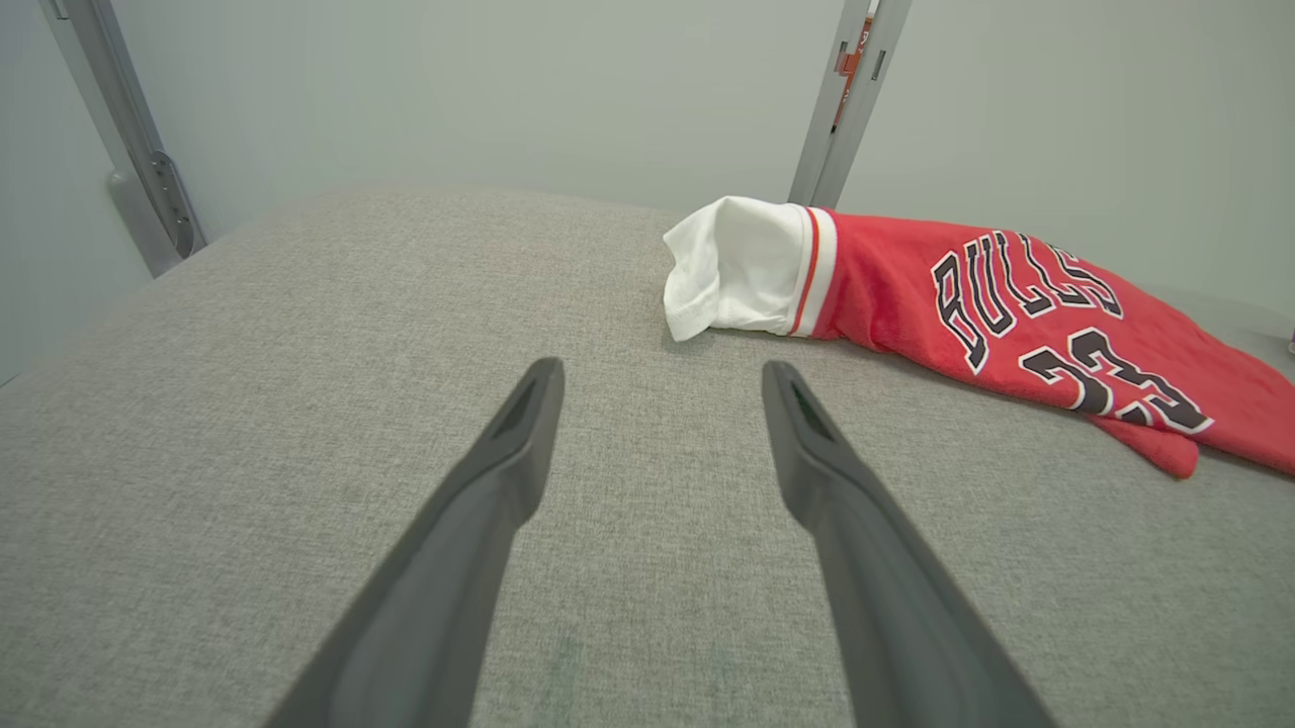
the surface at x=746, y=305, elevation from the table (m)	0.017
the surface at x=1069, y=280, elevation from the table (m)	0.028
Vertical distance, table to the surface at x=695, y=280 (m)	0.038
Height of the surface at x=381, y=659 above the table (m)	0.113
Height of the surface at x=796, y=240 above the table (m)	0.060
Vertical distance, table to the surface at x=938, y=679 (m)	0.120
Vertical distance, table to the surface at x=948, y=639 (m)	0.121
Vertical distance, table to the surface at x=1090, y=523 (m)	0.000
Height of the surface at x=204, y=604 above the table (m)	0.000
